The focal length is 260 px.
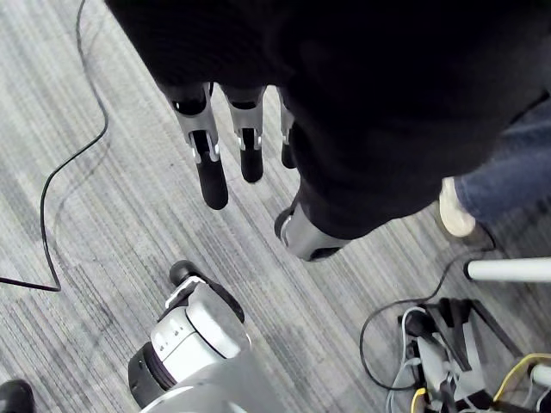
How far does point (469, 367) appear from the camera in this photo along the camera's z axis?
0.61 meters

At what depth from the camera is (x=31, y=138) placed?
0.51 metres

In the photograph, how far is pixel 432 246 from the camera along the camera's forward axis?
759mm

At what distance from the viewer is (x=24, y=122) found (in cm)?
50.7

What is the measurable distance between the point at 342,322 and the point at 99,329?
511mm

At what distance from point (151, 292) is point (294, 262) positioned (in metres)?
0.31

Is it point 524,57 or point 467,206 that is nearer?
point 524,57

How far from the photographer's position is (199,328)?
10.15 inches

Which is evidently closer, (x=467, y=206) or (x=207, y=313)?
(x=207, y=313)

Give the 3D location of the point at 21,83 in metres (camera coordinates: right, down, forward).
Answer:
(-0.530, -0.262, 0.515)

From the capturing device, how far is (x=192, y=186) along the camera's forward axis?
588mm

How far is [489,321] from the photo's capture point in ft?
2.44

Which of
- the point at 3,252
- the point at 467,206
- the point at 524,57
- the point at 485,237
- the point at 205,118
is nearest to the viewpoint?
the point at 524,57

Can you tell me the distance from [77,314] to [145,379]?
32.7 cm

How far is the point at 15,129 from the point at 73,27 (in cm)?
26.3

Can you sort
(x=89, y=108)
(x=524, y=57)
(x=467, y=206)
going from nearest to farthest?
(x=524, y=57) → (x=89, y=108) → (x=467, y=206)

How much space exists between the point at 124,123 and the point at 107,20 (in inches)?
10.13

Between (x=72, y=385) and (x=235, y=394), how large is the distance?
0.45 metres

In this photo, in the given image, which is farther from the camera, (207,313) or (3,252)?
(3,252)

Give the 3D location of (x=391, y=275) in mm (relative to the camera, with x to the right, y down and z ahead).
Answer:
(292, 168, 696)

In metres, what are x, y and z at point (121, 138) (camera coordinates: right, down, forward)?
(-0.347, -0.163, 0.561)

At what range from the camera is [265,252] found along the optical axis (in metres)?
0.61

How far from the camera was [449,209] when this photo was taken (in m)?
0.71
